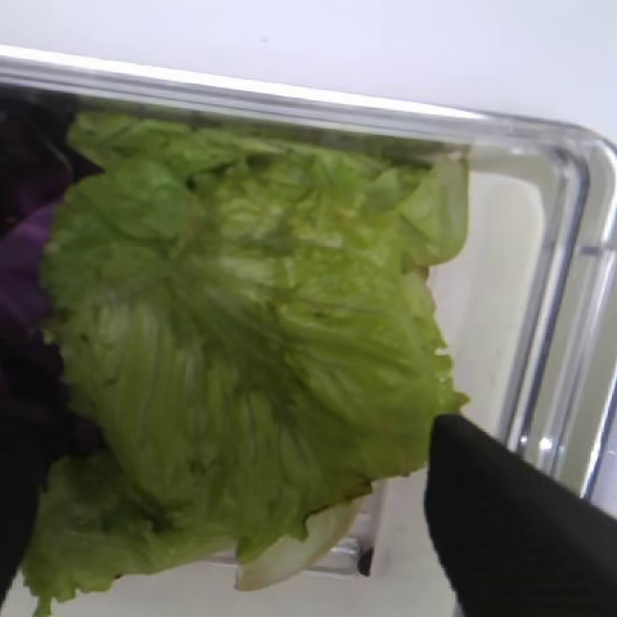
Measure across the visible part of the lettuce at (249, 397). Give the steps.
True size: about 10.3 cm
Edges: (239, 561), (265, 139)
Size in the image = sqrt((265 - 239)^2 + (561 - 139)^2) = 423 px
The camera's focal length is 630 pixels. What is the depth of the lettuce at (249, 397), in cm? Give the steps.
Distance = focal length * true size / size in the image = 630 * 10.3 / 423 = 15.3 cm
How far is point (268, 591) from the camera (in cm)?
18.8
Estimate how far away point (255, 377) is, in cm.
14.6
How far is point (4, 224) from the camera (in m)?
0.14
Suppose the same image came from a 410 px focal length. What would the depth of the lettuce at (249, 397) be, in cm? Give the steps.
Distance = focal length * true size / size in the image = 410 * 10.3 / 423 = 10.0 cm
